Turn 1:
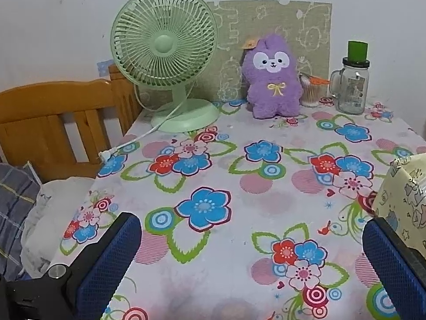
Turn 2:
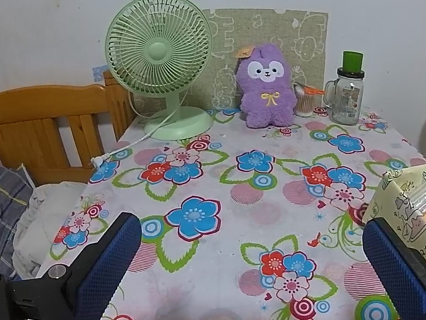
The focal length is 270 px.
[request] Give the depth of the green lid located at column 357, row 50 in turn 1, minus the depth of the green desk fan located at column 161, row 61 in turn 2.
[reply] 124 mm
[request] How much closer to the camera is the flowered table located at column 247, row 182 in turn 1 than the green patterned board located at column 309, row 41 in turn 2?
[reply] 273 mm
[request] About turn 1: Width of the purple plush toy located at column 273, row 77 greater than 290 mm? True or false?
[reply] false
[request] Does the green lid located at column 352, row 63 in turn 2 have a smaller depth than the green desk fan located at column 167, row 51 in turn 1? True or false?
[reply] false
